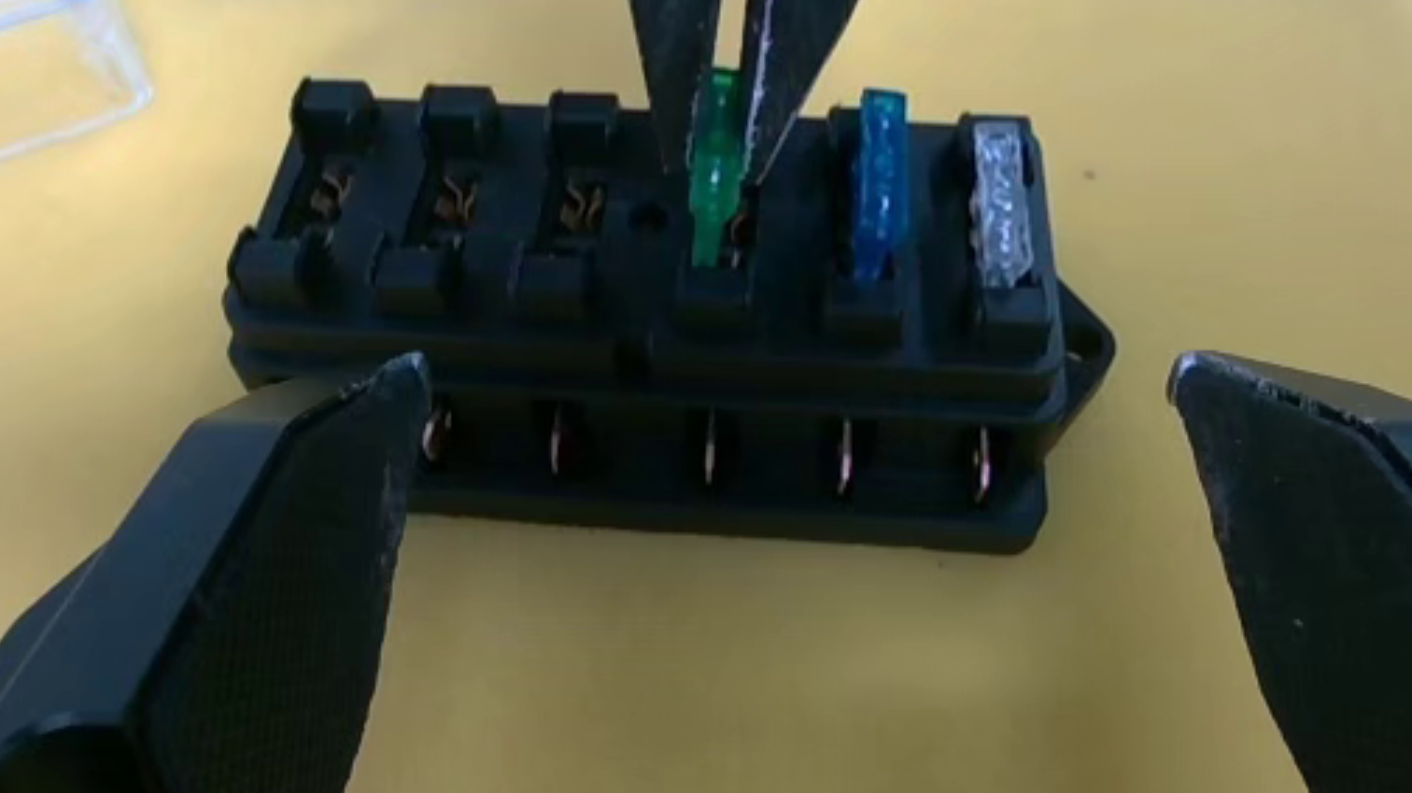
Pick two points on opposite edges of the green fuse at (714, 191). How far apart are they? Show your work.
Actual span ≈ 1.9 cm
Opposite edges: (707, 265), (726, 67)
Span in the image = √((726 - 707)² + (265 - 67)²) = 199 px
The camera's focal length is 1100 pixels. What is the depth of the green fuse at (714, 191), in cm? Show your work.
Depth = focal length · actual span / span in the image = 1100 · 1.9 / 199 = 10.5 cm
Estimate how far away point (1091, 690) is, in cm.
10.8
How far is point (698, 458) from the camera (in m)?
0.117
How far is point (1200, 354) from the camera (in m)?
0.096
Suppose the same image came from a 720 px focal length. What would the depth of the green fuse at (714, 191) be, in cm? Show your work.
Depth = focal length · actual span / span in the image = 720 · 1.9 / 199 = 6.9 cm
